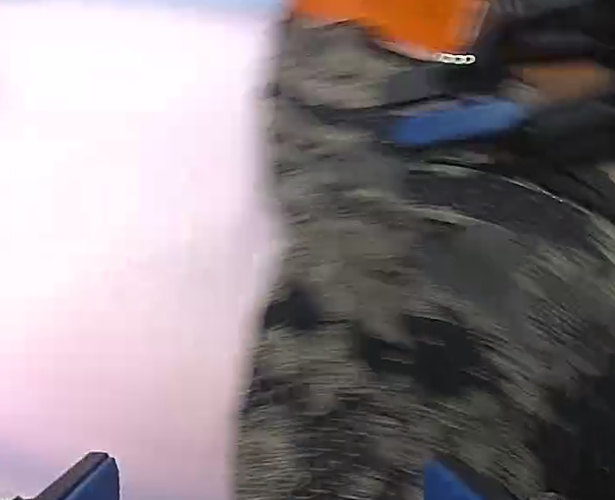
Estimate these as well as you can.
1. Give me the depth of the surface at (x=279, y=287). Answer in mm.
292 millimeters
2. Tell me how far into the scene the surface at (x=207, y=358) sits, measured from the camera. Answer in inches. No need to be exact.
10 inches
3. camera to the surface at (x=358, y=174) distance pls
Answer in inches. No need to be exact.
16 inches
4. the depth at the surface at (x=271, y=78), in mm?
528 millimeters
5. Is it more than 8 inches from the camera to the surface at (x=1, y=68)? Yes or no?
yes
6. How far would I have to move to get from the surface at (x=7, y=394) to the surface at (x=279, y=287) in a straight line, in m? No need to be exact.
0.12 meters
